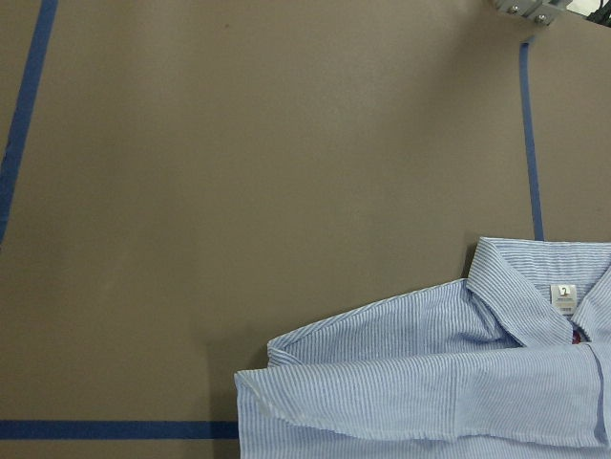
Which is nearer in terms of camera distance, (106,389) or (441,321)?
(106,389)

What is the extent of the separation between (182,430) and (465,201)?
0.867ft

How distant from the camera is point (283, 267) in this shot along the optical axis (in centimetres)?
29.9

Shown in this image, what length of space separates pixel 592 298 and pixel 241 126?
317 millimetres

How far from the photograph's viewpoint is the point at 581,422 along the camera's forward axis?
0.319m

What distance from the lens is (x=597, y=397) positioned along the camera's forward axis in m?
0.325

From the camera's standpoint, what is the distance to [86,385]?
9.79 inches

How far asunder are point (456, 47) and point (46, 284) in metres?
0.372

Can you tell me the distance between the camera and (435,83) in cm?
37.9

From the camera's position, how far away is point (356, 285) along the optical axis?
12.32 inches

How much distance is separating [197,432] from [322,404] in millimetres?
76

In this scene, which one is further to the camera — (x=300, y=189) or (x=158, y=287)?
(x=300, y=189)

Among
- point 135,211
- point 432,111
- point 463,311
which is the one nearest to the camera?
point 135,211

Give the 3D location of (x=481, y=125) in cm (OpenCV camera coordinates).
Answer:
(15.2, -9.2, 38.3)

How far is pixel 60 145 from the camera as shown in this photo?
275 mm

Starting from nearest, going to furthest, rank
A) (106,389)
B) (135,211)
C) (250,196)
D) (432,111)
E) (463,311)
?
(106,389)
(135,211)
(250,196)
(463,311)
(432,111)

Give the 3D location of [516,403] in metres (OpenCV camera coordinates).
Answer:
(0.144, 0.116, 0.302)

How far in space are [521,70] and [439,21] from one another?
91 millimetres

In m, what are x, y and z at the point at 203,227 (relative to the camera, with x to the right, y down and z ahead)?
(-0.067, -0.003, 0.290)

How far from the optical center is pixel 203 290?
280mm

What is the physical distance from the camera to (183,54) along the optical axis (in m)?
0.315

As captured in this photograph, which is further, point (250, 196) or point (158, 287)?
point (250, 196)

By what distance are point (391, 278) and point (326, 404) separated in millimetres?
110
